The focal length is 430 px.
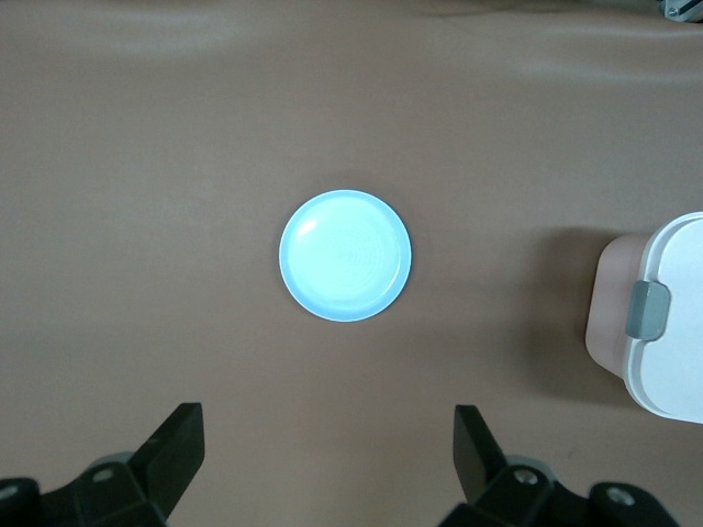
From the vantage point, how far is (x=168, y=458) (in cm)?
12.3

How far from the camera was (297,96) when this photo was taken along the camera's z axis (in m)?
0.605

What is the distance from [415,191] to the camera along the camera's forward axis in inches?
24.19

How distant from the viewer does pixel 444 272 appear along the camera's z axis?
0.622 meters

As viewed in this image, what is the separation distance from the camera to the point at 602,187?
61.6 centimetres

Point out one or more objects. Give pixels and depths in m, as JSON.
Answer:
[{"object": "white lidded box", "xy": [670, 317], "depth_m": 0.470}, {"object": "light blue plate", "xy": [345, 255], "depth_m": 0.614}]

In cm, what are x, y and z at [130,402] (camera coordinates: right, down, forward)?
(-33.5, 20.0, 63.0)

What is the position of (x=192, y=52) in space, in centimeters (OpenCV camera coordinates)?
(-23.0, -30.7, 60.0)

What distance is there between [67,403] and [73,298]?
0.159 meters

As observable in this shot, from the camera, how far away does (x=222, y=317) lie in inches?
24.53

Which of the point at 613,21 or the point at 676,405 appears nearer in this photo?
the point at 676,405

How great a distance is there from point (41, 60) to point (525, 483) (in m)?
0.776

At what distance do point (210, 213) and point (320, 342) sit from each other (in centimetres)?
24.5

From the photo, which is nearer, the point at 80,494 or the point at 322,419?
the point at 80,494

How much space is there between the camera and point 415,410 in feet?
2.078

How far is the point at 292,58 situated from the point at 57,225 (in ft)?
1.368

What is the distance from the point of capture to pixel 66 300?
2.034 ft

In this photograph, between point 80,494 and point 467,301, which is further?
point 467,301
